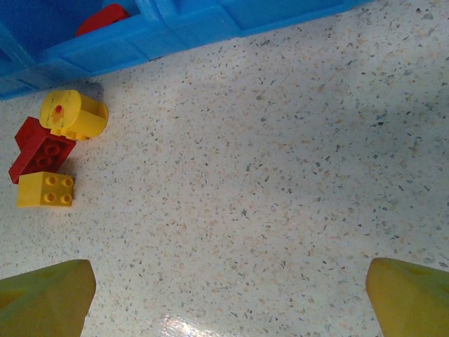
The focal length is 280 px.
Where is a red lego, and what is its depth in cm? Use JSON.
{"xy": [44, 151], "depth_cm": 27.2}
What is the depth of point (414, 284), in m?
0.071
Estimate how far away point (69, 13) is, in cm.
27.6
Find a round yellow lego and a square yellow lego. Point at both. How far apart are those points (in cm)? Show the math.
Round yellow lego: pixel (74, 116), depth ≈ 24.7 cm
Square yellow lego: pixel (41, 189), depth ≈ 25.1 cm
Difference in the image plane ≈ 7.4 cm
Depth difference = 25.1 - 24.7 = 0.4 cm
Straight-line distance = sqrt(difference in the image plane^2 + depth difference^2) = sqrt(7.4^2 + 0.4^2) = 7.4 cm
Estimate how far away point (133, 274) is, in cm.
22.6
